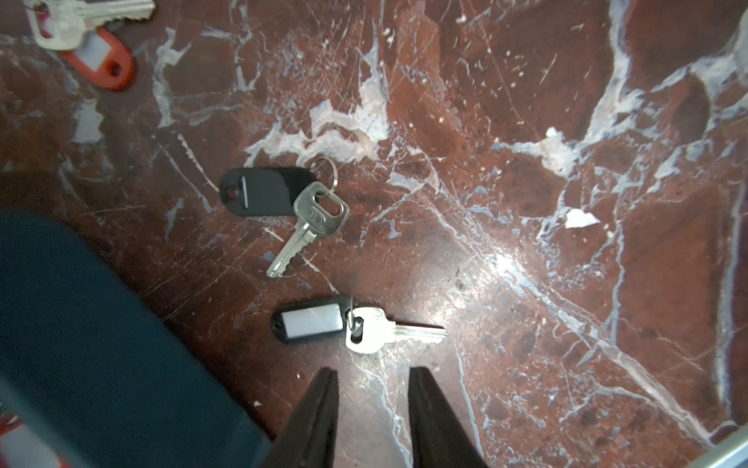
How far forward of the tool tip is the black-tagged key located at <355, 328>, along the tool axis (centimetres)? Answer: 3.9 cm
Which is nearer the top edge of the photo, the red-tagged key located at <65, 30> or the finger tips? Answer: The red-tagged key located at <65, 30>
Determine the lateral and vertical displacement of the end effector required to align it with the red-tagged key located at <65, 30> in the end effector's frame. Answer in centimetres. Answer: Left: 14.0 cm, then up: 11.1 cm
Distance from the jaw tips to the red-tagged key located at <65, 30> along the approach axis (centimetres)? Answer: 8.3 cm
